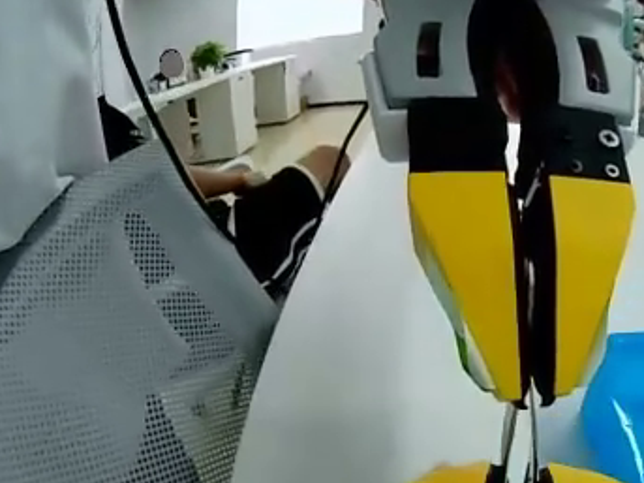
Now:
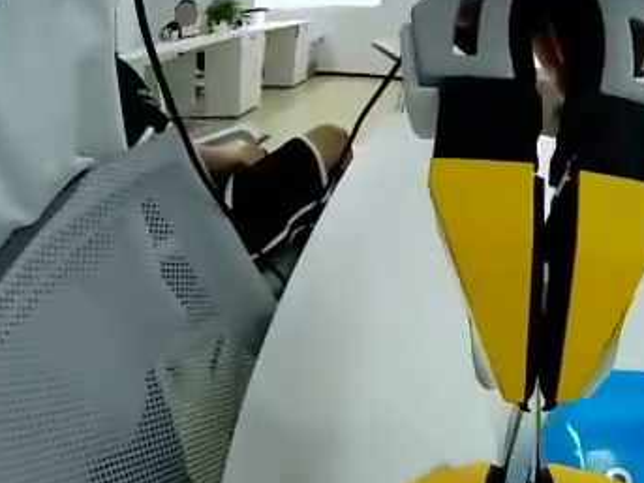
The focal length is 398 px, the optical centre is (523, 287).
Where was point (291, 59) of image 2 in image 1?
[282, 95]
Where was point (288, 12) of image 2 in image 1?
[273, 49]
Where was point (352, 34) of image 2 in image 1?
[340, 64]
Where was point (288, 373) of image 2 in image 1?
[295, 380]
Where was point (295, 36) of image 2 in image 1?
[283, 72]
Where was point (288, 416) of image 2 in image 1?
[296, 425]
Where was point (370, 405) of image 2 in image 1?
[387, 403]
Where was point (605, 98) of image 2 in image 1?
moved
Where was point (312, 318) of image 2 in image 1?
[318, 321]
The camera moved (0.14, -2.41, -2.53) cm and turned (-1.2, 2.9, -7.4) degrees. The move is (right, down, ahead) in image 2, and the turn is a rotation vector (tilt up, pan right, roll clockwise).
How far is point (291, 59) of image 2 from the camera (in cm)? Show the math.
In image 1: (282, 95)
Lens distortion: too large to triangulate
Depth ≈ 294.8 cm
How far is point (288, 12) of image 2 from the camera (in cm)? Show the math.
In image 1: (273, 49)
Lens distortion: too large to triangulate
Depth ≈ 303.6 cm
